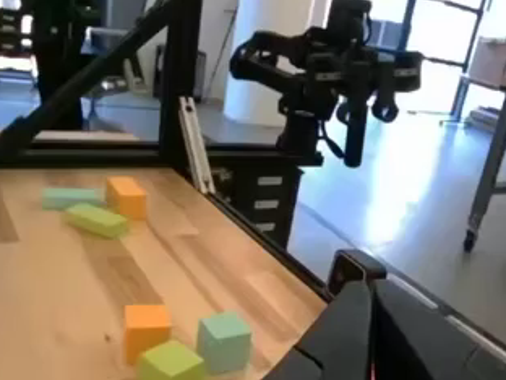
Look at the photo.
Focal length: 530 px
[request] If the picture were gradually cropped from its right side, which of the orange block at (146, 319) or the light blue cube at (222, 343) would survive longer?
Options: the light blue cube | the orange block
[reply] the orange block
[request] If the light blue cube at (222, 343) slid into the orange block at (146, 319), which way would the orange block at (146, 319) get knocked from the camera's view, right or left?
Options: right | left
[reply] left
